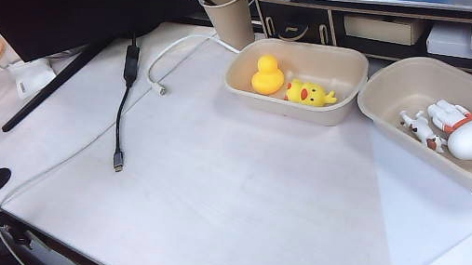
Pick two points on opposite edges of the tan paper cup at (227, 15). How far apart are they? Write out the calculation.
Physical span ≈ 5.9 cm
Endpoints: (210, 18), (248, 12)
Span in the image = √((248 - 210)² + (18 - 12)²) = 38 px
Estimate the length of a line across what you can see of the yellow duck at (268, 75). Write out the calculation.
Physical span ≈ 3.7 cm
Endpoints: (257, 71), (283, 81)
Span in the image = √((283 - 257)² + (81 - 71)²) = 28 px
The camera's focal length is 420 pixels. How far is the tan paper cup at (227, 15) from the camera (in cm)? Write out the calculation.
Depth = focal length × physical span / span in the image = 420 × 5.9 / 38 = 65.2 cm
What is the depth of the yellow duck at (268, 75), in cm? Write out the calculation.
Depth = focal length × physical span / span in the image = 420 × 3.7 / 28 = 55.5 cm
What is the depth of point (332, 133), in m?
0.52
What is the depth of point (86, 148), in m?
0.61
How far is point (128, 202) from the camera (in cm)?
51.6
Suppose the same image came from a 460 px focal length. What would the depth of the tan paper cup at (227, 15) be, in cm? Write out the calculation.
Depth = focal length × physical span / span in the image = 460 × 5.9 / 38 = 71.4 cm
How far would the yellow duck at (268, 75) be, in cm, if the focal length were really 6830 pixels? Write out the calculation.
Depth = focal length × physical span / span in the image = 6830 × 3.7 / 28 = 902.5 cm
